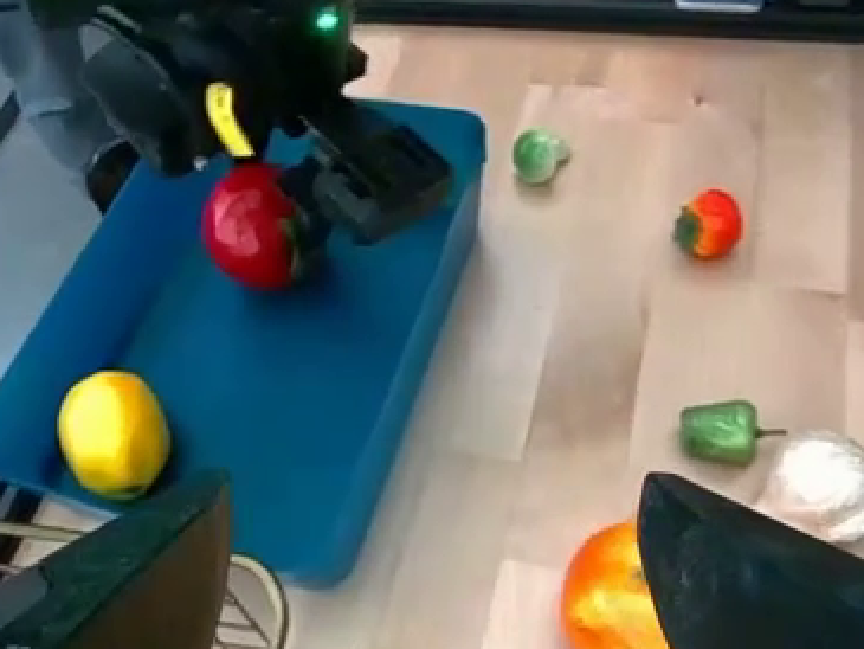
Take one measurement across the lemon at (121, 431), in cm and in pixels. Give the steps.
True size ≈ 4.8 cm
Opposite edges: (68, 459), (161, 412)
Size in the image = √((161 - 68)² + (459 - 412)²) = 104 px
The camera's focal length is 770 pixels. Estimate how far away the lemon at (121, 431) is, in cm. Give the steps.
Depth = focal length × true size / size in the image = 770 × 4.8 / 104 = 35.5 cm
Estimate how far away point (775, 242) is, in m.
0.40
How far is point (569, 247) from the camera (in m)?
0.43
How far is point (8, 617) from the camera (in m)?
0.06
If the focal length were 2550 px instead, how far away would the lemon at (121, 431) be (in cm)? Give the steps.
Depth = focal length × true size / size in the image = 2550 × 4.8 / 104 = 117.7 cm
